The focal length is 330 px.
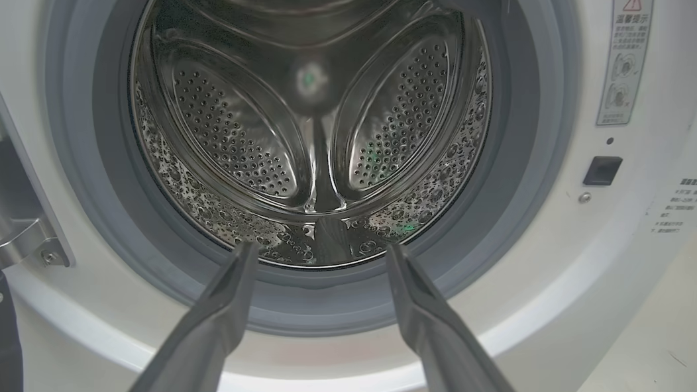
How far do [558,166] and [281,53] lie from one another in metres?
0.391

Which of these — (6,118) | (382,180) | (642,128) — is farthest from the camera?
(382,180)

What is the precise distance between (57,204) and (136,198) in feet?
0.159

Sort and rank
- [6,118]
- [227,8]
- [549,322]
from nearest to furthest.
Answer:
[6,118] → [549,322] → [227,8]

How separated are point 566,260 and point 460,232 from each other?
9.1 cm

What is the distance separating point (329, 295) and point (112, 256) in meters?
0.178

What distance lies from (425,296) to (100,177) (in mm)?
213

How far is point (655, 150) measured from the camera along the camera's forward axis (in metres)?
0.222

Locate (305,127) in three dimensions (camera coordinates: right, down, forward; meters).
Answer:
(-0.073, -0.115, 0.546)

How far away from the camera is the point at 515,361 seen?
0.311 meters

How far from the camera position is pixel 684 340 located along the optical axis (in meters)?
0.708

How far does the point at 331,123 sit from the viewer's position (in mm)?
541

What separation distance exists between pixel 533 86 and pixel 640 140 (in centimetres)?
9.3

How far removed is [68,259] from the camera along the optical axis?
0.216 metres

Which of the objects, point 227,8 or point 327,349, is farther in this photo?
point 227,8

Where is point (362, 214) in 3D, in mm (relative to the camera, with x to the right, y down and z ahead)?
(25, 36, 612)

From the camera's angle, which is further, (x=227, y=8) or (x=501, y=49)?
(x=227, y=8)

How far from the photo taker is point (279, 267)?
1.088ft

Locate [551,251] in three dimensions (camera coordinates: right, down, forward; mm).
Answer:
(164, 45, 270)

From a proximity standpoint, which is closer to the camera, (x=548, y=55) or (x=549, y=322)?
(x=548, y=55)

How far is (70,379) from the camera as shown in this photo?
0.259 meters

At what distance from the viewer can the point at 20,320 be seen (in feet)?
0.721

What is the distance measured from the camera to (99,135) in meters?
0.185
